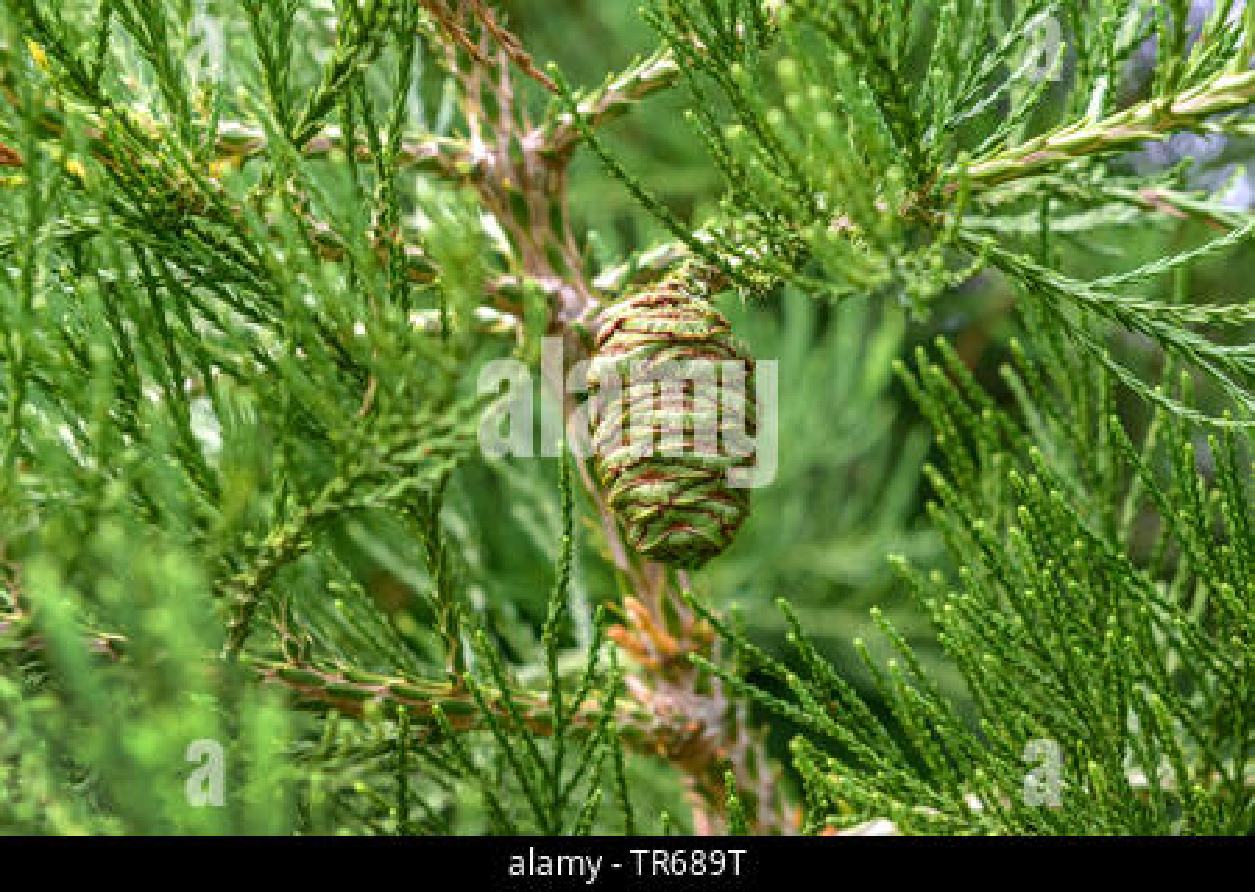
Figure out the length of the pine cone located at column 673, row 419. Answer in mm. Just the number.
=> 54
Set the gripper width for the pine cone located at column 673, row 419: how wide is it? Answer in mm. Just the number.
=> 30
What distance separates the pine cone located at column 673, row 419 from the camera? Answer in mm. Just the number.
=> 312
